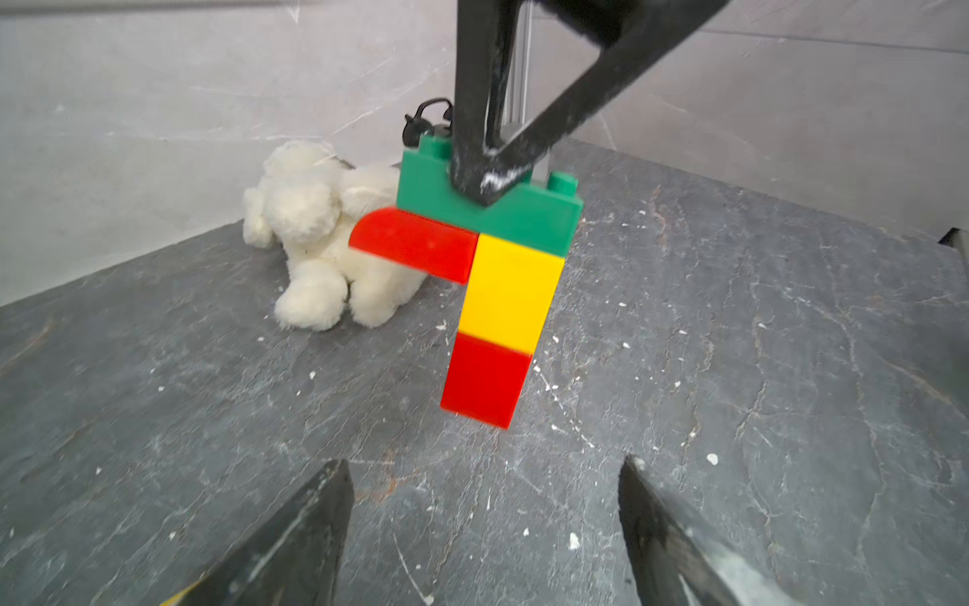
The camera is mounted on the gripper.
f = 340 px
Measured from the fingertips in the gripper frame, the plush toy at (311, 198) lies 0.125 m left, 0.032 m up and 0.185 m forward.
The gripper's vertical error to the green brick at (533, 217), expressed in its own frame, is 0.056 m up.
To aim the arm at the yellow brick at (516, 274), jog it 0.012 m right and 0.036 m up.
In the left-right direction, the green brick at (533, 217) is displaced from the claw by 0.017 m right.
